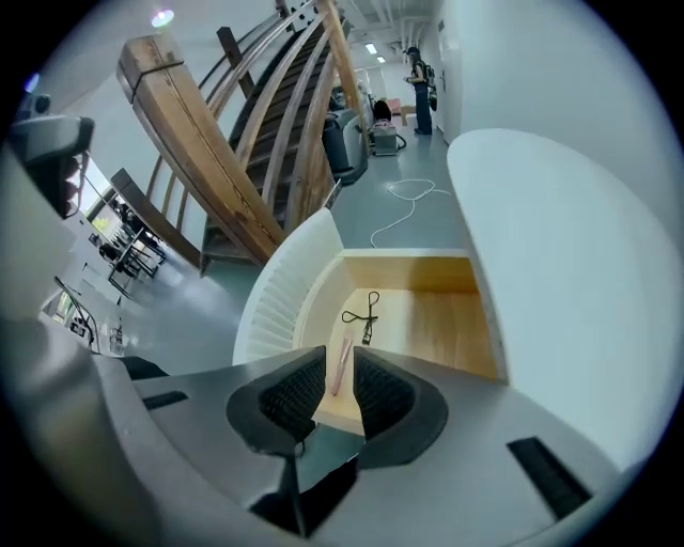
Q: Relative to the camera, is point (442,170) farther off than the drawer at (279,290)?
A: yes
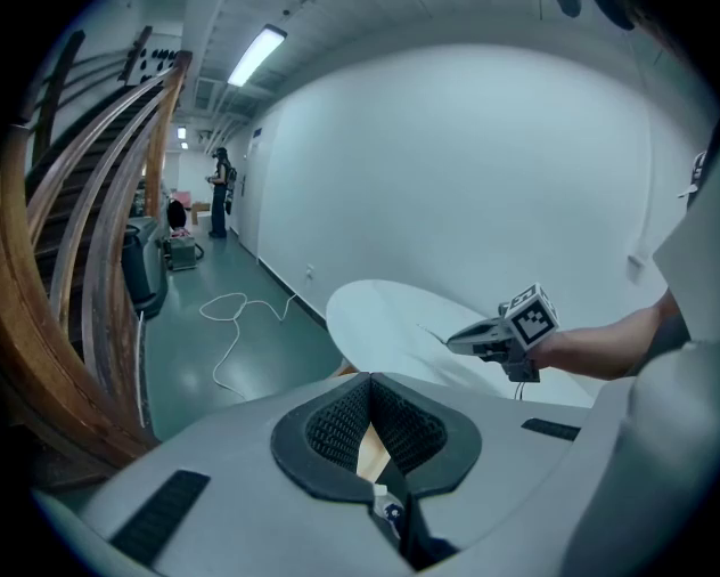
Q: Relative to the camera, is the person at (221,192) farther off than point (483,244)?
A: yes
